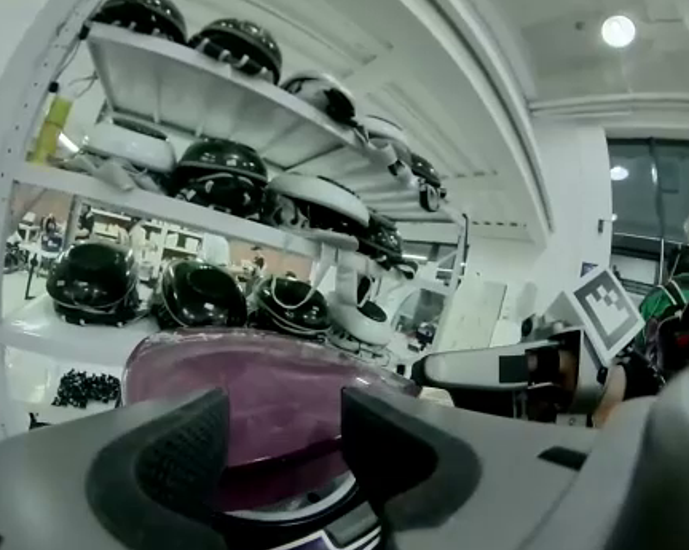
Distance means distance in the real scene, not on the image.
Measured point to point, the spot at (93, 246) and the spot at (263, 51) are 33 in apart.
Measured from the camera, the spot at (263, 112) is 27 in away.
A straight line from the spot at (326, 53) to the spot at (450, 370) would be 81 in long.
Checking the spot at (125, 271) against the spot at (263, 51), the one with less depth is the spot at (263, 51).
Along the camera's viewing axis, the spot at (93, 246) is 21 in out.
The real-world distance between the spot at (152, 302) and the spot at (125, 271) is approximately 6 in.
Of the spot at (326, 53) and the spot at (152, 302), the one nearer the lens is the spot at (152, 302).
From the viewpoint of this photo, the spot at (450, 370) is 7 in away.
